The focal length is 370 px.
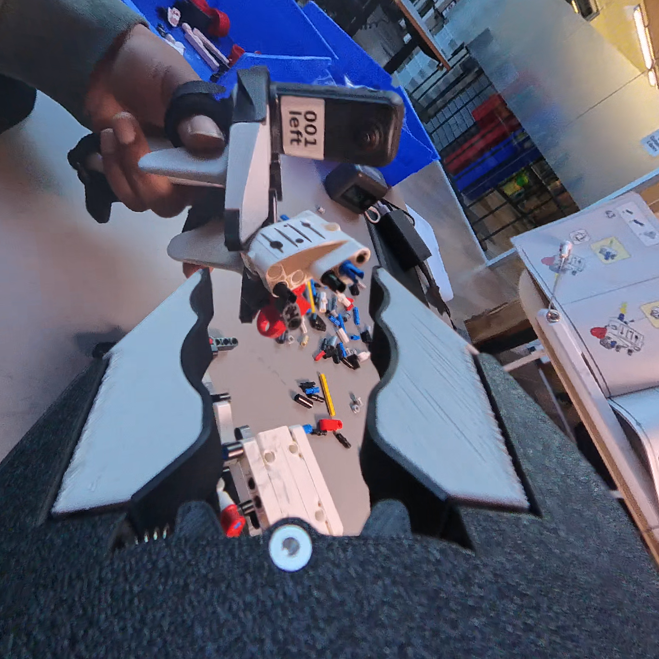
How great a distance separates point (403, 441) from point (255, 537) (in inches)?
1.27

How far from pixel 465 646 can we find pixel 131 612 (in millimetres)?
40

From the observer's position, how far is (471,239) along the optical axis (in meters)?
4.224

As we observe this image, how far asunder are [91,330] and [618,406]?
0.436 metres

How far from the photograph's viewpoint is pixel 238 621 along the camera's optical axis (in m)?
0.046

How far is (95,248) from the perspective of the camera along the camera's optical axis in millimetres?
242

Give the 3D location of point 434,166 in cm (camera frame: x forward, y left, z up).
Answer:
(452.6, -123.1, 198.9)

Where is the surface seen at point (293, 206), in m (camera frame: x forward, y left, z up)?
(0.457, 0.048, 0.157)

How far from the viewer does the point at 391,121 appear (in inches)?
9.08

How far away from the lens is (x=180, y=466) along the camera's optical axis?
66 millimetres

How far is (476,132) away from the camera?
4735mm

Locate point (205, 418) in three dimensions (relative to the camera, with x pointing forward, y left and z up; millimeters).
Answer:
(74, 26, -18)

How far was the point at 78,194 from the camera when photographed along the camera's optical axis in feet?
0.815

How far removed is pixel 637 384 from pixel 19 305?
1.606ft

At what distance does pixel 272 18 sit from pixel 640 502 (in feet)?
2.303

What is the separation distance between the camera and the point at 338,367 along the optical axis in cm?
38.4

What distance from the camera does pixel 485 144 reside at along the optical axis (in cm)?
465.4
